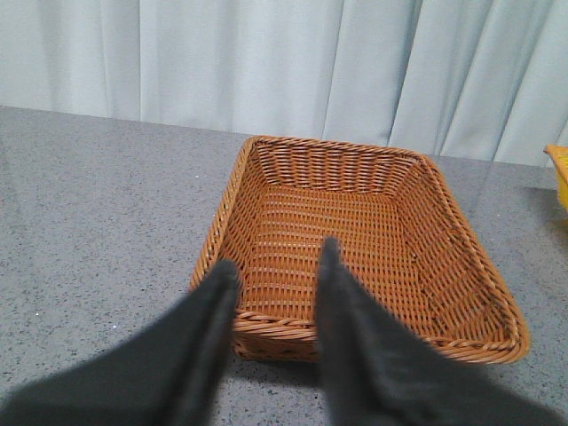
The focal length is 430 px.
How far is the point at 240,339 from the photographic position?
0.310 m

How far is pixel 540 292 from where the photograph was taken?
17.73 inches

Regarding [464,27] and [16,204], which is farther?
[464,27]

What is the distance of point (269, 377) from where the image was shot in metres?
0.327

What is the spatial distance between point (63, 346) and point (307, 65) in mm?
524

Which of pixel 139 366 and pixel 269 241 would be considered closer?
pixel 139 366

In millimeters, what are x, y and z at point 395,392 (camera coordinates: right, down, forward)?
(16, 30, 65)

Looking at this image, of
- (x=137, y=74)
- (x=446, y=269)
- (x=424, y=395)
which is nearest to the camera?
(x=424, y=395)

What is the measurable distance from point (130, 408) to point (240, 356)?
11.58 inches

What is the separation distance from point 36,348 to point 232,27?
0.518 metres

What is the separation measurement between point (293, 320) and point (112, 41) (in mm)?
577

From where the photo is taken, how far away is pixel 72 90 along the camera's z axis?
2.394 ft

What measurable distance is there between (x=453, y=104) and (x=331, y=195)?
30.4 cm

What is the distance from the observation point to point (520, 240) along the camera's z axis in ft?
1.756

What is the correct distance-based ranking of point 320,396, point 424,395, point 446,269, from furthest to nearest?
point 446,269 → point 320,396 → point 424,395

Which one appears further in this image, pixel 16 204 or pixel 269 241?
pixel 16 204

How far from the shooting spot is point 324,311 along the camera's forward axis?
113 millimetres

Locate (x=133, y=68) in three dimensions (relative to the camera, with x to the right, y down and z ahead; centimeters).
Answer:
(-24.3, -20.0, 70.4)

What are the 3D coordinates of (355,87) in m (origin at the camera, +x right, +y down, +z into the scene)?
(0.114, -0.171, 0.704)

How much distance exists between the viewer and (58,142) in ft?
2.121

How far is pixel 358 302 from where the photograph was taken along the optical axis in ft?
0.312

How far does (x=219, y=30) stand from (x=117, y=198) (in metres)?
0.313

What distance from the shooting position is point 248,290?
1.286 feet
